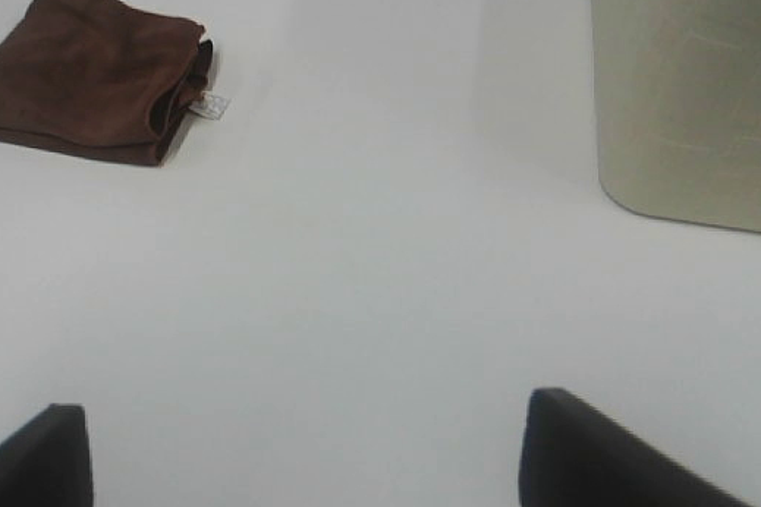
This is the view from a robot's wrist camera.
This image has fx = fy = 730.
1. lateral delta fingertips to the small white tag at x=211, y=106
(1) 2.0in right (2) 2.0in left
2
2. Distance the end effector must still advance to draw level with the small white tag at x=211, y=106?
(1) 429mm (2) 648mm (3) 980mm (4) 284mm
1
